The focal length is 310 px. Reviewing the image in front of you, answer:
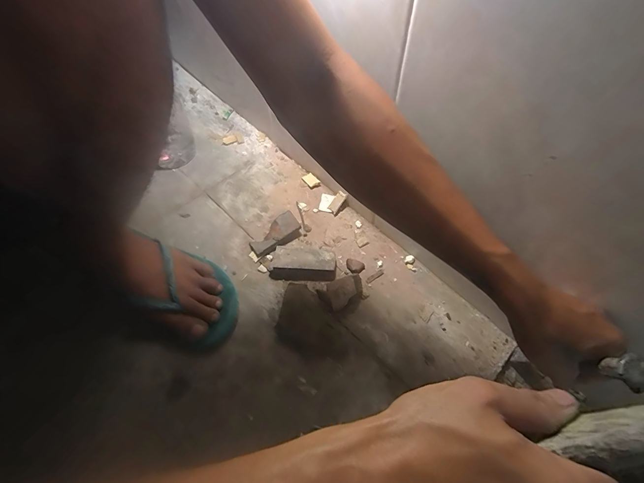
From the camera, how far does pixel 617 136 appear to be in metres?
0.210

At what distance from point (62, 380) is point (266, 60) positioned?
427 mm

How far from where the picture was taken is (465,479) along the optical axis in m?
0.139

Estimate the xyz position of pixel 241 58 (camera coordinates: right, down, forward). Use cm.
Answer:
(-6.3, -14.2, 24.5)

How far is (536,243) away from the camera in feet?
0.957

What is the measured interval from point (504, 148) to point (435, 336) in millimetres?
247

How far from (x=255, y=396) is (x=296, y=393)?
1.89 inches

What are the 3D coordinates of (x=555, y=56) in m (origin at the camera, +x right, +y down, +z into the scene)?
(0.154, -0.122, 0.208)

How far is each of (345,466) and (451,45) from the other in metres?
0.297

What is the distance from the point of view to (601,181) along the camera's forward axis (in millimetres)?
230

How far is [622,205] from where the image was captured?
0.228 meters

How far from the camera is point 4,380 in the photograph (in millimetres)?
345

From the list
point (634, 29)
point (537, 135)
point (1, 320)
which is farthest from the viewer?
point (1, 320)

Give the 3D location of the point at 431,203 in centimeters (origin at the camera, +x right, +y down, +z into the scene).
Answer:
(8.6, -3.0, 24.7)

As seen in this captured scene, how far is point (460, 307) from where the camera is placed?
1.412 ft

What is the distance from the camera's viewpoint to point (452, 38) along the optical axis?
9.81 inches

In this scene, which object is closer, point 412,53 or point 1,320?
point 412,53

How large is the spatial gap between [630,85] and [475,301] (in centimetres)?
29.9

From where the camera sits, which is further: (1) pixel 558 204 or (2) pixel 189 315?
(2) pixel 189 315

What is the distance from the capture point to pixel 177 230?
1.639 ft

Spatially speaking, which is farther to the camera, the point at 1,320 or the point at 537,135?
the point at 1,320

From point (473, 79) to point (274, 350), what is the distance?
359mm

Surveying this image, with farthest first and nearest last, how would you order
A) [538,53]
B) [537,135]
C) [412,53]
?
[412,53] > [537,135] > [538,53]
